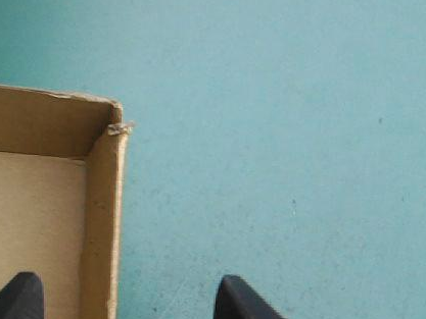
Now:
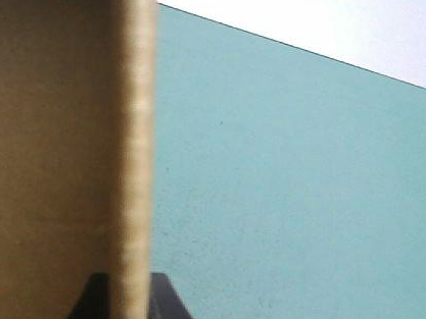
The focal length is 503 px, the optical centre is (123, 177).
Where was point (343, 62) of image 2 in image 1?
out of view
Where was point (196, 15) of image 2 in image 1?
out of view
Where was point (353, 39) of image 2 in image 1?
out of view
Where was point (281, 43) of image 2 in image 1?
out of view
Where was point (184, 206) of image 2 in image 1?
[319, 262]
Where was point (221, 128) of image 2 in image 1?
[379, 129]
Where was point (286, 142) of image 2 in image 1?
out of view
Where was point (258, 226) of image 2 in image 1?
out of view
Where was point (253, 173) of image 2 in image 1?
out of view
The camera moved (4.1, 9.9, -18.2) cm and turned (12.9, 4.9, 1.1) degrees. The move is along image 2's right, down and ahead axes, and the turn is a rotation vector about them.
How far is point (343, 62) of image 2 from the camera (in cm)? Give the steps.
Match in image 1: out of view, so can't triangulate
Depth by eye ≈ 61.9 cm
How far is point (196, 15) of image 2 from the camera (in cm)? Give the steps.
Match in image 1: out of view, so can't triangulate
Depth by eye ≈ 61.3 cm
